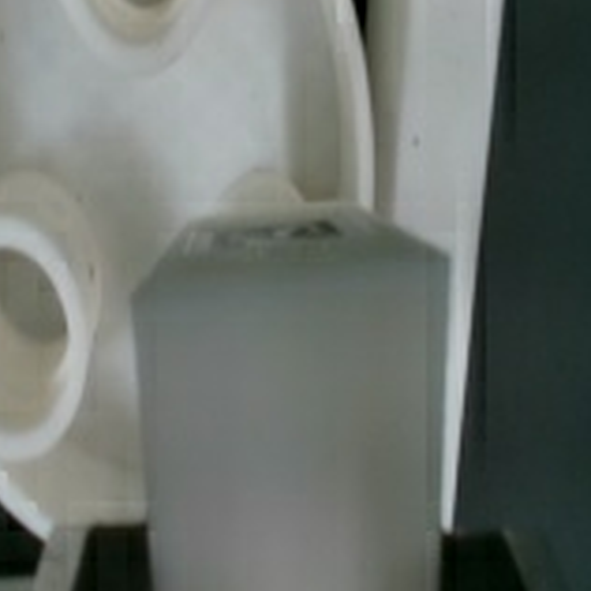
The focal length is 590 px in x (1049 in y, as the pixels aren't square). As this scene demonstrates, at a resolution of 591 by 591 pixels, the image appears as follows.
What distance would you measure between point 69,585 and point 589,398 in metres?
0.17

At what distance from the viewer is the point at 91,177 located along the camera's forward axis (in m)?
0.14

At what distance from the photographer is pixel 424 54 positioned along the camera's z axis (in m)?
0.13

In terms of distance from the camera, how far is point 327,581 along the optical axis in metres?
0.08

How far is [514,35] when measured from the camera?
161 mm

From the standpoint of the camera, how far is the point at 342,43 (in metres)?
0.13

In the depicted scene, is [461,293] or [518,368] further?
[518,368]

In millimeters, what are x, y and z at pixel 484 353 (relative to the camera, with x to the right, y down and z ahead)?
(56, 10, 181)

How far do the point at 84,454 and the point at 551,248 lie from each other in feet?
0.45

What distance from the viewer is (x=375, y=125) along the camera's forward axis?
13.5 centimetres

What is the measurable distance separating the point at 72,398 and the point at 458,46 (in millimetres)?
96

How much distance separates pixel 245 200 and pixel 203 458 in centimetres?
8.0

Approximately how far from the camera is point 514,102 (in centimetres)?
16.5

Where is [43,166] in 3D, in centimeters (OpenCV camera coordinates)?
(-6.2, -1.8, 14.2)

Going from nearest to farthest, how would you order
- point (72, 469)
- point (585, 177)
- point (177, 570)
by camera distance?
point (177, 570) < point (72, 469) < point (585, 177)

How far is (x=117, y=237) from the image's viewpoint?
0.15m

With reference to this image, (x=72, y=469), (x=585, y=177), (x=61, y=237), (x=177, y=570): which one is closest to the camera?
(x=177, y=570)

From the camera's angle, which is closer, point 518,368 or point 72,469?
point 72,469

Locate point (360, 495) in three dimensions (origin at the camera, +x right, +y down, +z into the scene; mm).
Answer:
(8, 15, 78)

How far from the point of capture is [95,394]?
155 millimetres

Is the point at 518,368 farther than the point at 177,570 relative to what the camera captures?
Yes

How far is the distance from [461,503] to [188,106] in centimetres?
11.1
